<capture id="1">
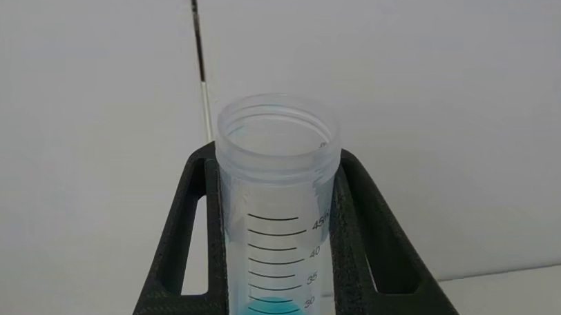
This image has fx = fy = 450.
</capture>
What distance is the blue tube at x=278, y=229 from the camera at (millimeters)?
approx. 114 millimetres
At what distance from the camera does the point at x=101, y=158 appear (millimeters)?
approx. 345 millimetres
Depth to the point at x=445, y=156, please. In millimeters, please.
approx. 415 millimetres
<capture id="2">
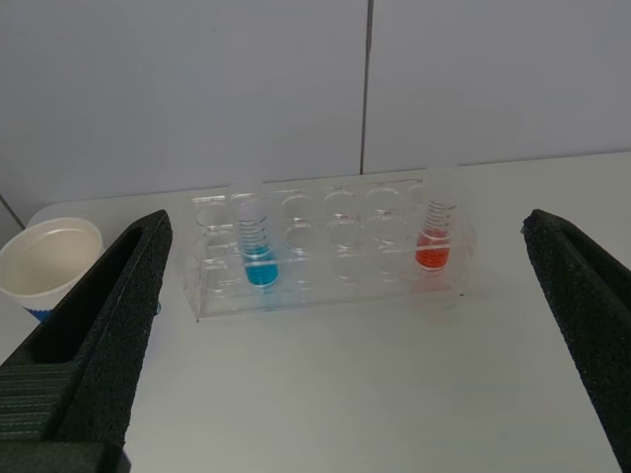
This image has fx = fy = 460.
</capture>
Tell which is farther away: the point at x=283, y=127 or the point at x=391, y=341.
the point at x=283, y=127
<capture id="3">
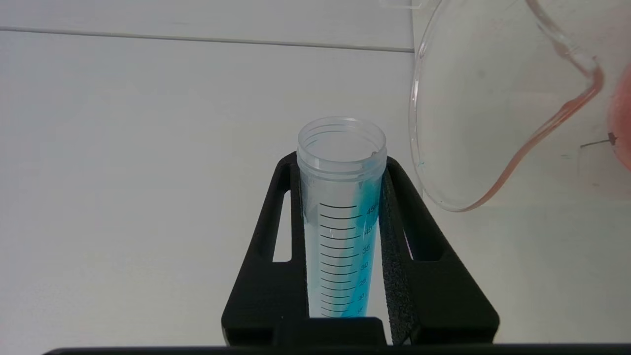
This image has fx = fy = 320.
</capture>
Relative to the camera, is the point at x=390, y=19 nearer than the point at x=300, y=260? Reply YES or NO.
NO
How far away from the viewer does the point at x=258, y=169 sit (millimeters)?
approx. 369 millimetres
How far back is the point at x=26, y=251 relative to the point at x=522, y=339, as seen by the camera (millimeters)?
approx. 93 millimetres
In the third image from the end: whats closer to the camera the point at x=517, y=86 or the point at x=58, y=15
the point at x=58, y=15
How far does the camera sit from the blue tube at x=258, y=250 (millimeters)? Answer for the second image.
approx. 354 millimetres
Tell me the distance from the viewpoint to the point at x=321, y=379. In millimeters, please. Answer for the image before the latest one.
approx. 370 millimetres
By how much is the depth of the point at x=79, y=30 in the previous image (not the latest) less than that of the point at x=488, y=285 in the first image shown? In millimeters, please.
146 millimetres
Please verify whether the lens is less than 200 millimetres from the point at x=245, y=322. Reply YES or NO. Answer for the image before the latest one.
NO
